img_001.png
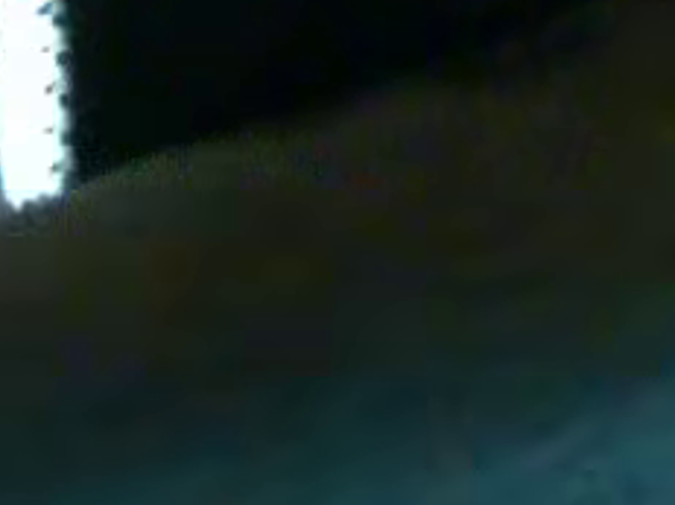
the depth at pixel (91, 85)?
0.074 metres
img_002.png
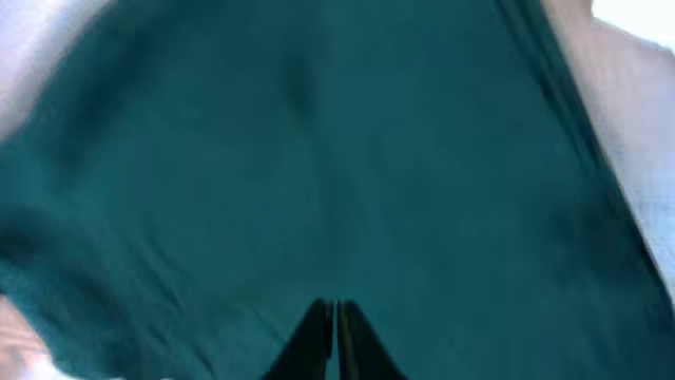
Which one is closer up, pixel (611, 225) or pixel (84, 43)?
pixel (611, 225)
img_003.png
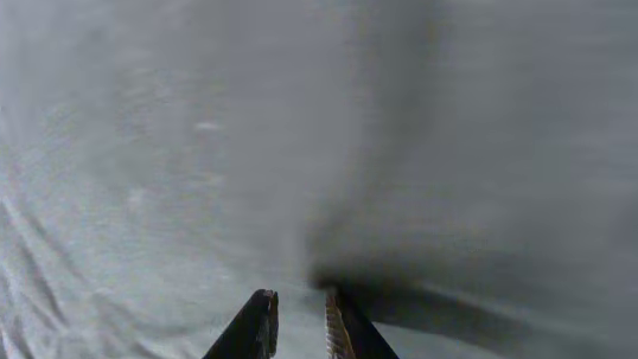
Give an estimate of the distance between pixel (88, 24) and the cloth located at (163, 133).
0.041 metres
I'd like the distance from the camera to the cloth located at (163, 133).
0.117 metres
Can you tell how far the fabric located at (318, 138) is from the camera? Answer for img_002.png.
0.177 metres
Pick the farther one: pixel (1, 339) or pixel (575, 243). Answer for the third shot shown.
pixel (1, 339)
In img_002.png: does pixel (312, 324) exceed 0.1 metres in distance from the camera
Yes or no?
no
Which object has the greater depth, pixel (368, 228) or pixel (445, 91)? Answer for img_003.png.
pixel (368, 228)
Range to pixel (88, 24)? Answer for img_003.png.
0.114 metres
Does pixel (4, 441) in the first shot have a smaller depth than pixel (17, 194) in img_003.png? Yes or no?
yes
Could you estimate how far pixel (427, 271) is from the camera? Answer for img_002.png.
0.179 metres
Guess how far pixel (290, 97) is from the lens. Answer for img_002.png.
0.174 metres
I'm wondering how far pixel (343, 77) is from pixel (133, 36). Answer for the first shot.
0.018 metres
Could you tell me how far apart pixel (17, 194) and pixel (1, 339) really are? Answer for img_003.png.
0.127 metres
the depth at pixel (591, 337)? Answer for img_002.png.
0.157 metres
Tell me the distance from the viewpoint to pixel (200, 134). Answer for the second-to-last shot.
0.204 metres
